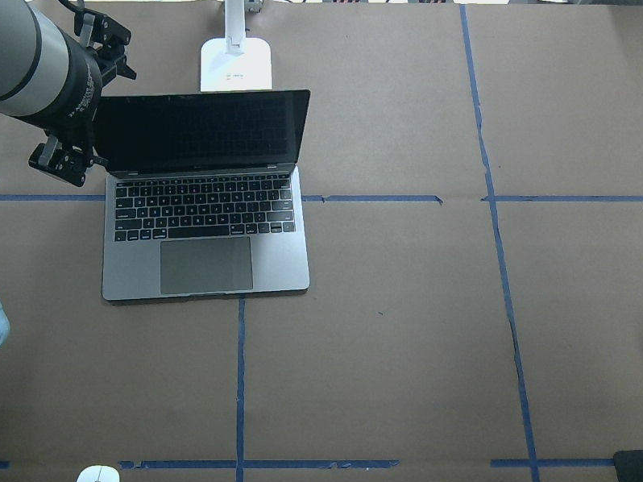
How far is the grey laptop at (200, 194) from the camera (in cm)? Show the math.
Edge pixels: (103, 197), (296, 192)
True span ~ 30.3 cm
Span in pixels = sqrt((296 - 103)**2 + (197 - 192)**2) = 193 px
Focal length ~ 560 px
Depth = focal length * true span / span in pixels = 560 * 30.3 / 193 = 87.9 cm
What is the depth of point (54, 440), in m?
0.764
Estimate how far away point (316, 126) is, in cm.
94.4
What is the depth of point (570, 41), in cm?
101.9
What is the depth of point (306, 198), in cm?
89.6
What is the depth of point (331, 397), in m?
0.790
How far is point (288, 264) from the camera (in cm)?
84.7
